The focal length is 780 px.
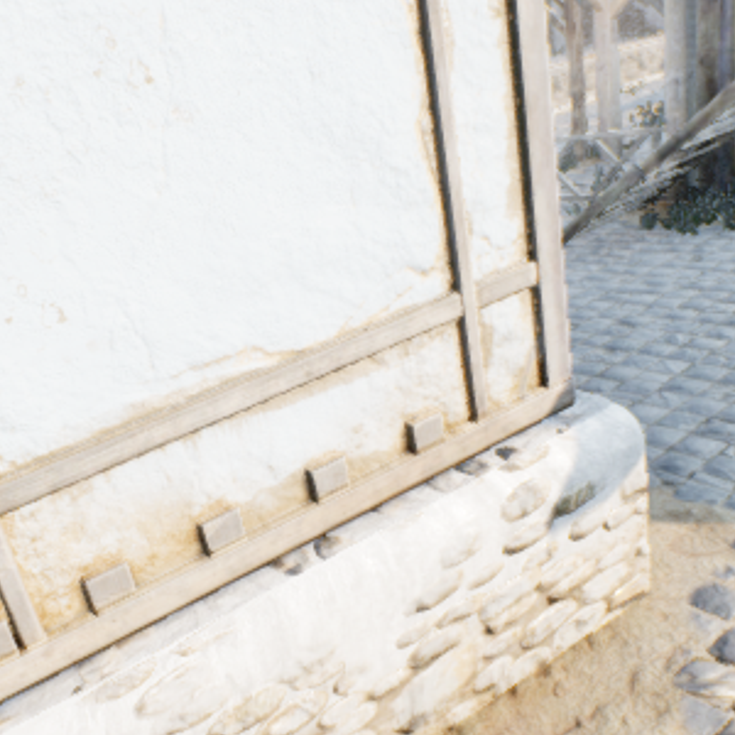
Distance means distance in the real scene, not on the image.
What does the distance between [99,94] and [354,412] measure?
57.6 inches

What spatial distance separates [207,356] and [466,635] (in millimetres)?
1616

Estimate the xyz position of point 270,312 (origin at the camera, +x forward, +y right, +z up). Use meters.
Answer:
(2.73, -0.35, 0.19)

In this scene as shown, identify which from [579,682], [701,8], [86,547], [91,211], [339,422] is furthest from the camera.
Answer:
[701,8]

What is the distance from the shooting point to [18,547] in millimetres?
2320

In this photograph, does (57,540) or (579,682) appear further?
(579,682)

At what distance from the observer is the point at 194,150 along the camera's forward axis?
2.44 metres

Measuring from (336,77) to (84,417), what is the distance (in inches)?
55.7

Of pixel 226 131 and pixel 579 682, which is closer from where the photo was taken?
pixel 226 131

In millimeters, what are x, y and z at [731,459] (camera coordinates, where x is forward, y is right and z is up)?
(5026, 2069, -558)

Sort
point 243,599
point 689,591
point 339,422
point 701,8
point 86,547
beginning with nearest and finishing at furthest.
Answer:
point 86,547
point 243,599
point 339,422
point 689,591
point 701,8

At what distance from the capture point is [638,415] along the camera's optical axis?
5700 mm

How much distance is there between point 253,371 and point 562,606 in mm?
1847

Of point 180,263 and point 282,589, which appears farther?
point 282,589

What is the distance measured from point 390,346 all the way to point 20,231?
4.70ft

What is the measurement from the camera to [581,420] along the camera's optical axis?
3.59 m

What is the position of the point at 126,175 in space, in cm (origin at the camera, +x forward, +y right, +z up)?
(232, -74, 58)

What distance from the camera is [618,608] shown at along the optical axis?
3.88 meters

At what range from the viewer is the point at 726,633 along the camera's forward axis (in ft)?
12.2

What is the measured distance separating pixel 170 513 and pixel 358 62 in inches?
65.9

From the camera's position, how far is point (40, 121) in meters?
2.13

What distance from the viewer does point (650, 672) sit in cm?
353

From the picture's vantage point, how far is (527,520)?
11.0ft
